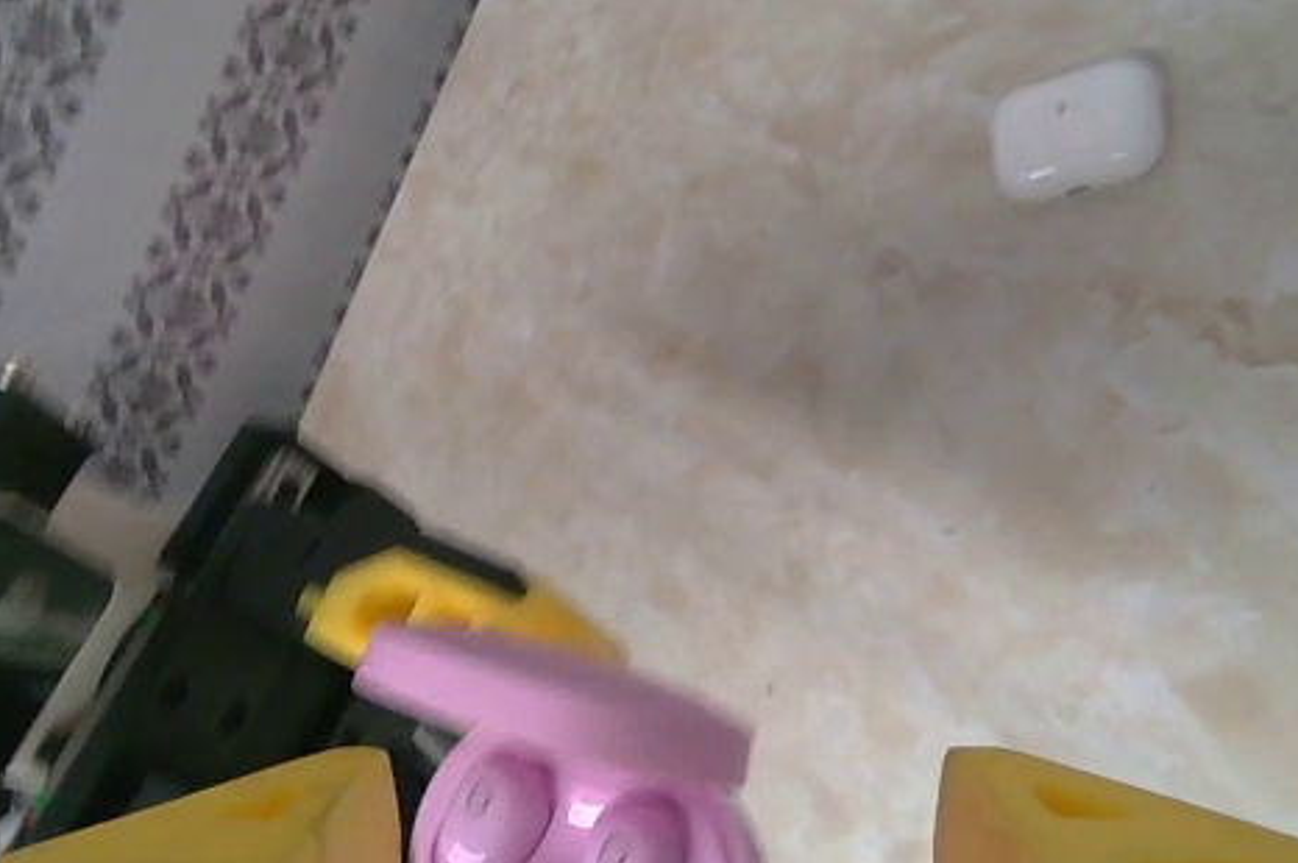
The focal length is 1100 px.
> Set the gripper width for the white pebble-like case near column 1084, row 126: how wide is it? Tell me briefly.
I'd say 5.8cm.
